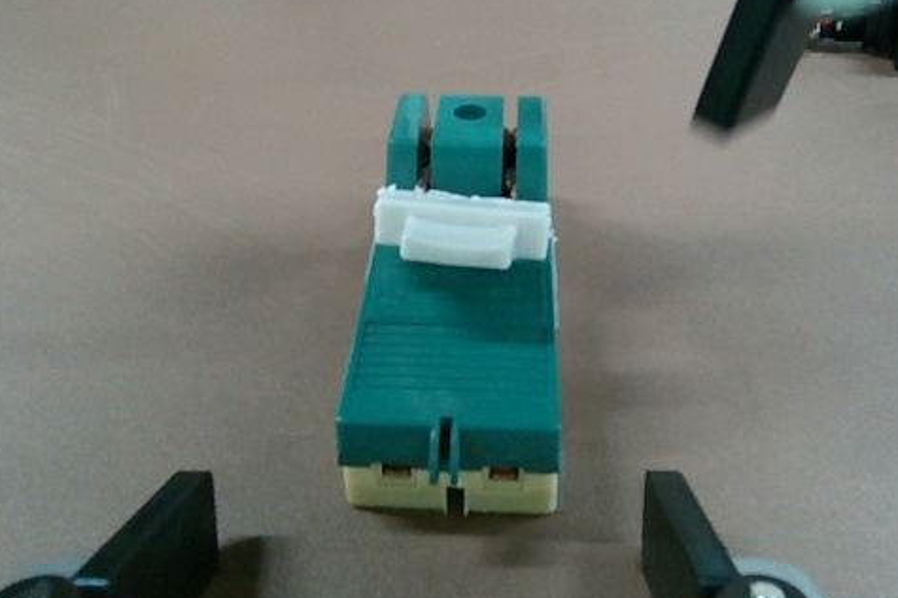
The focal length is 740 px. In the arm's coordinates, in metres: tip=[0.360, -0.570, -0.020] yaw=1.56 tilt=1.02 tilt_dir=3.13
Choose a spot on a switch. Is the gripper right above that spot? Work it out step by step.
Switch: at (452, 362)
Where the gripper would land: (430, 516)
Gap right in the picture ≈ 0.006 m
Gap up in the picture ≈ 0.009 m
Picture right, in the arm's axes = (cos(yaw), sin(yaw)) = (cos(1.56), sin(1.56)) = (0.011, 1.000)
Picture up, in the arm's axes = (-sin(yaw), cos(yaw)) = (-1.000, 0.011)
Move = gap right × picture right + gap up × picture up = 0.006 × (0.011, 1.000) + 0.009 × (-1.000, 0.011) = (-0.009, 0.006) m
Goal = tip + move = (0.360, -0.570) + (-0.009, 0.006) = (0.351, -0.564) m
Length of the move = √((-0.009)² + 0.006²) = 0.011 m
Lined up (within 0.02 m)? 0.011 < 0.02, so yes
